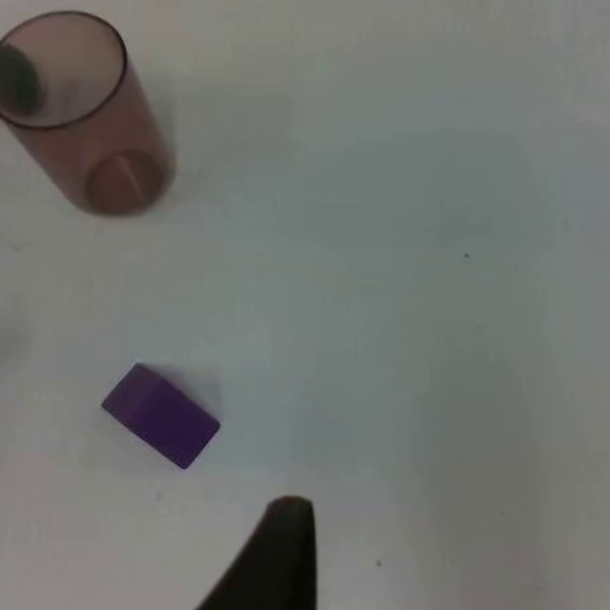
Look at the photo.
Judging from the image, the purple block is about six centimetres long.
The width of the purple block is three centimetres.
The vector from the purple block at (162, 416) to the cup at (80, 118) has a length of fourteen centimetres.
